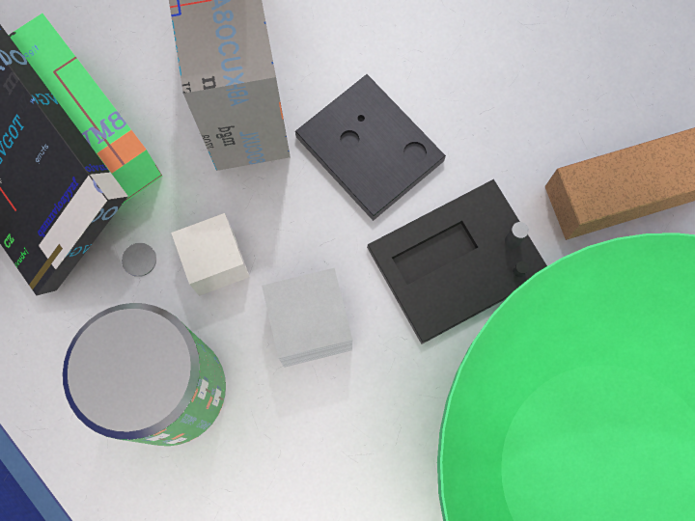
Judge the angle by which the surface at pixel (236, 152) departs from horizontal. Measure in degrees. about 90 degrees
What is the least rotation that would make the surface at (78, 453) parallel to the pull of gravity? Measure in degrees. about 90 degrees
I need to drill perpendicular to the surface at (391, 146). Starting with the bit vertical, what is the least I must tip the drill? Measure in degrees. about 0 degrees
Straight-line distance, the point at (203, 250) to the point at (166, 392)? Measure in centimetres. about 12.2 cm
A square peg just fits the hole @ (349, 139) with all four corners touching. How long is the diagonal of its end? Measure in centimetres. about 1.4 cm
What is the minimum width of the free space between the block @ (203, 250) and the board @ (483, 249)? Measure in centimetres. about 8.3 cm
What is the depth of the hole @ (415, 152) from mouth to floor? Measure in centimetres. about 0.3 cm
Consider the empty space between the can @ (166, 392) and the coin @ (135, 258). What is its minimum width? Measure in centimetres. about 4.4 cm
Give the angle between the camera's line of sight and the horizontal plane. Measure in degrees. about 76 degrees
